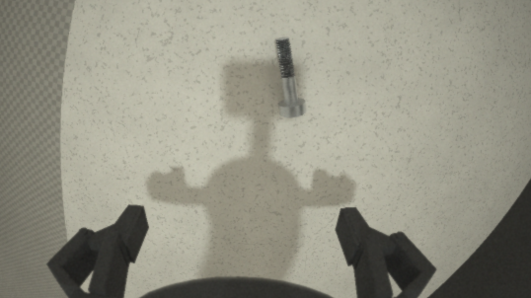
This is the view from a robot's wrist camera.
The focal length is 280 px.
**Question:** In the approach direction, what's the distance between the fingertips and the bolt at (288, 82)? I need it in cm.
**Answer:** 7.0 cm

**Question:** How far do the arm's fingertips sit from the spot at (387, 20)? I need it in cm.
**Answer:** 16.5 cm

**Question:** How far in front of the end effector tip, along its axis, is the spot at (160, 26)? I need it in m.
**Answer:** 0.085 m

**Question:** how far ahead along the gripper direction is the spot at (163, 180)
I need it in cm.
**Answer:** 9.0 cm

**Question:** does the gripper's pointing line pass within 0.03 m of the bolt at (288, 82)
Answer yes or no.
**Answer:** no

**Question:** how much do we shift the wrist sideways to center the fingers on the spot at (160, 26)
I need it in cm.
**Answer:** 5.7 cm to the left

